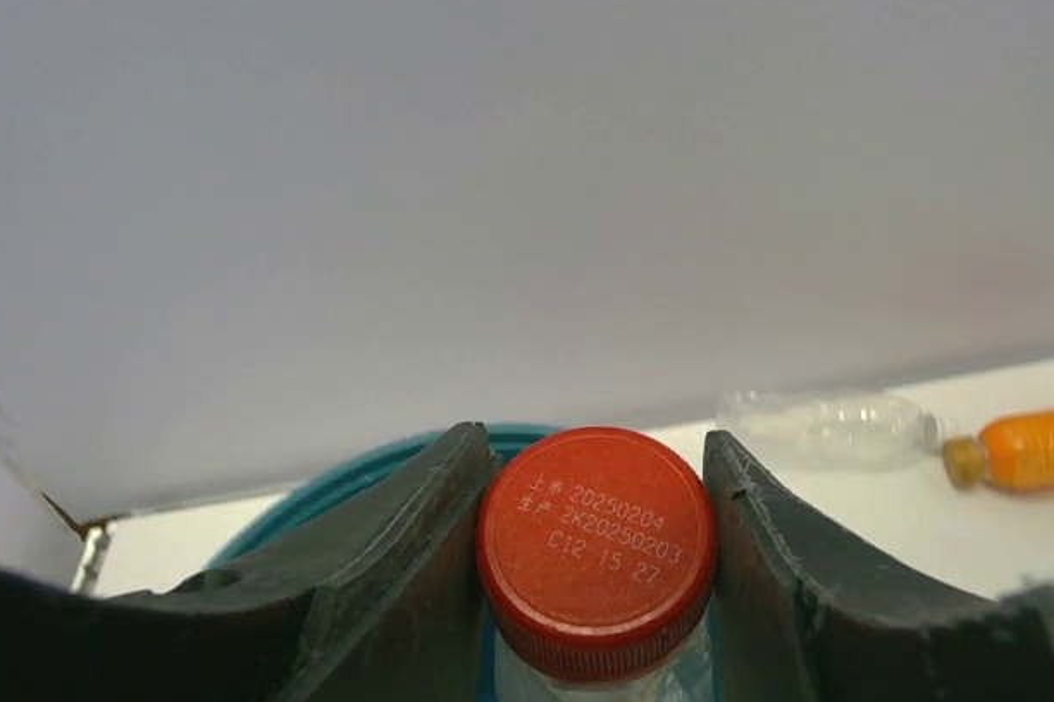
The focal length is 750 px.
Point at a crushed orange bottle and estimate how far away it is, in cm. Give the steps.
Position in the image: (1039, 451)
Edge pixels: (1023, 415), (1032, 490)
Size in pixels = √((1032 - 1023)² + (490 - 415)²) = 76 px
Physical size ≈ 6.1 cm
Distance from the camera = focal length · physical size / size in pixels = 750 · 6.1 / 76 = 60.2 cm
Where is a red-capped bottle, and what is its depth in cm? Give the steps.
Position in the image: (593, 537)
Edge pixels: (486, 594), (708, 594)
Size in pixels = 708 - 486 = 222 px
Physical size ≈ 3.3 cm
Distance from the camera = focal length · physical size / size in pixels = 750 · 3.3 / 222 = 11.1 cm
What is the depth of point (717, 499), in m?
0.12
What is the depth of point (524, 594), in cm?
10.7
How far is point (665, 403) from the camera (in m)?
0.69
